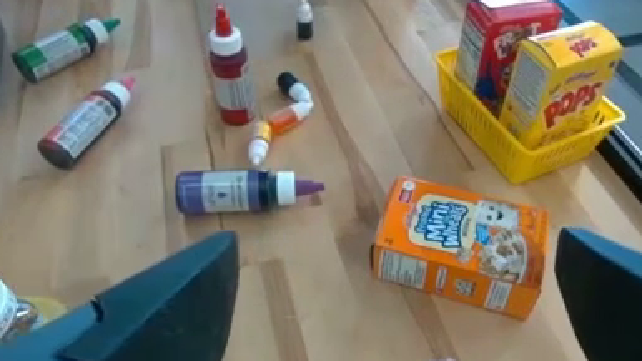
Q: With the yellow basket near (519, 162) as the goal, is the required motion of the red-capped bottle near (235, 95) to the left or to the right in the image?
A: Right
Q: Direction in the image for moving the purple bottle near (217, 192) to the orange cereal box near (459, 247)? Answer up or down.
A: Down
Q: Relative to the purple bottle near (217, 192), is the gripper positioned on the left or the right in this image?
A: Right
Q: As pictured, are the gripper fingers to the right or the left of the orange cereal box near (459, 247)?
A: Left
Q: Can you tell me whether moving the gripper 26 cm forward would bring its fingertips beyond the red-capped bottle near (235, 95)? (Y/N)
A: N
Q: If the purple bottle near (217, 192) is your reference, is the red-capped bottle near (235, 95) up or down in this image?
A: Up
